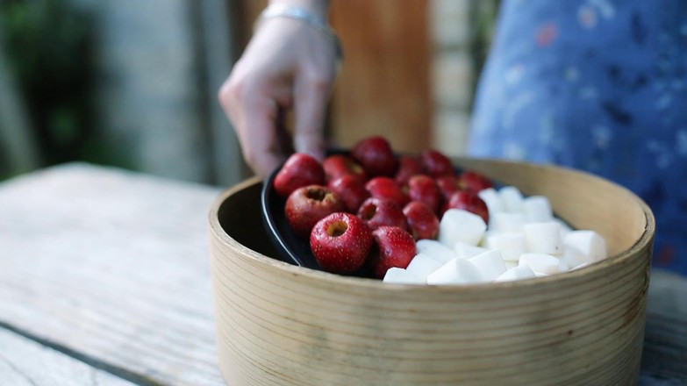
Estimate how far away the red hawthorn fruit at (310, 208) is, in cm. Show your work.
Edges: (291, 227), (336, 193)
Actual span: about 2.6 cm
Span in pixels = sqrt((336 - 291)^2 + (227 - 193)^2) = 56 px
Focal length: about 1070 px
Distance = focal length * actual span / span in pixels = 1070 * 2.6 / 56 = 49.7 cm
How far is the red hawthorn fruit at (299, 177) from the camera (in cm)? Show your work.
Edges: (273, 184), (323, 167)
Actual span: about 2.6 cm
Span in pixels = sqrt((323 - 273)^2 + (184 - 167)^2) = 53 px
Distance = focal length * actual span / span in pixels = 1070 * 2.6 / 53 = 52.5 cm
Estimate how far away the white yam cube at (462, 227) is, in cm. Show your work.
Edges: (439, 227), (486, 227)
Actual span: about 2.2 cm
Span in pixels = 486 - 439 = 47 px
Distance = focal length * actual span / span in pixels = 1070 * 2.2 / 47 = 50.1 cm
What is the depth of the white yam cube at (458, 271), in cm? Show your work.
Edges: (426, 279), (483, 279)
Actual span: about 2.3 cm
Span in pixels = 483 - 426 = 57 px
Distance = focal length * actual span / span in pixels = 1070 * 2.3 / 57 = 43.2 cm
